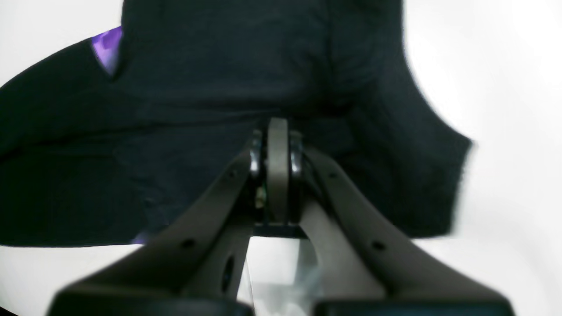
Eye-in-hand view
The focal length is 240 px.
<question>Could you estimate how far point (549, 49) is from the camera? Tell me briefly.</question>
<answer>In camera coordinates, point (549, 49) has a depth of 5.7in.</answer>
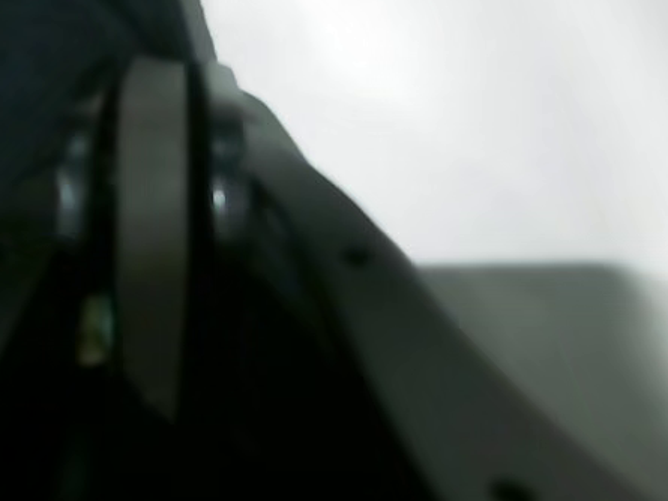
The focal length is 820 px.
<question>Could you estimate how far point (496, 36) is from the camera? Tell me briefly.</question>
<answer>In camera coordinates, point (496, 36) has a depth of 4.7in.</answer>
